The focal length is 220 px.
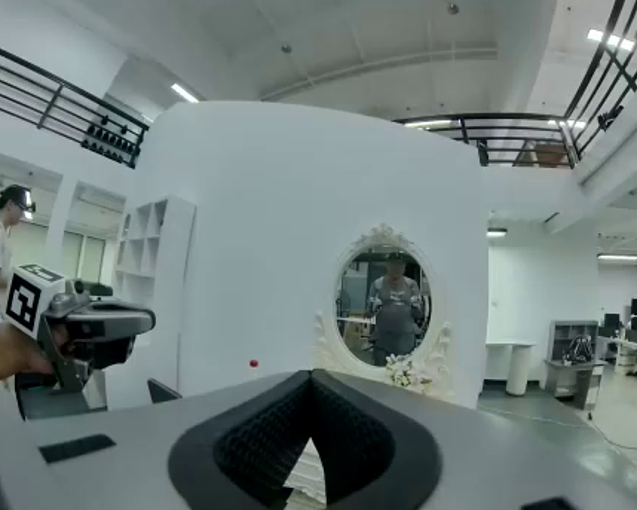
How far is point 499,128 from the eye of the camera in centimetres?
224.9

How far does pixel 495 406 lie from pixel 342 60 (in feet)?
22.050

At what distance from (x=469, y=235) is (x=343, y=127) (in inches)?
37.16

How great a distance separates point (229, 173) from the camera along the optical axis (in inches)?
65.31

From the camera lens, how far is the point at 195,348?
4.877ft

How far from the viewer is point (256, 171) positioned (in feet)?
4.981

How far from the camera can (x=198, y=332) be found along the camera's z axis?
1.495m

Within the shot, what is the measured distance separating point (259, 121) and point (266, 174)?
0.580 meters

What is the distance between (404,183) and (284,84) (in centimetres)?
536.5

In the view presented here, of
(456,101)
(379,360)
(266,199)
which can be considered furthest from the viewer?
(456,101)

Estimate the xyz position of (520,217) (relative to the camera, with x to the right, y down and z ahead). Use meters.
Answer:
(2.827, -0.552, 2.535)

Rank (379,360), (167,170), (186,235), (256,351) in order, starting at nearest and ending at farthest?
(379,360) < (256,351) < (186,235) < (167,170)

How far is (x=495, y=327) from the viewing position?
9.581 ft

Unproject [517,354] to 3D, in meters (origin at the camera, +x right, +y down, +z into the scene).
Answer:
(2.981, 1.443, 2.533)

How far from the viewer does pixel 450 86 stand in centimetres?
380.9

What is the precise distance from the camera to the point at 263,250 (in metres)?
1.347

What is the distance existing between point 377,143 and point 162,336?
1974 millimetres

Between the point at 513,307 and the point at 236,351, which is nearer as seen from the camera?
the point at 236,351

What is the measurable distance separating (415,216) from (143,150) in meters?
3.915

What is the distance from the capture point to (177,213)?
1.611 m

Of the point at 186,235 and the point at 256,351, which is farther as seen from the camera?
the point at 186,235

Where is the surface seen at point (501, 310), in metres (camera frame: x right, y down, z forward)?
(2.891, 0.836, 2.932)

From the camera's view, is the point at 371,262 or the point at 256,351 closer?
the point at 371,262
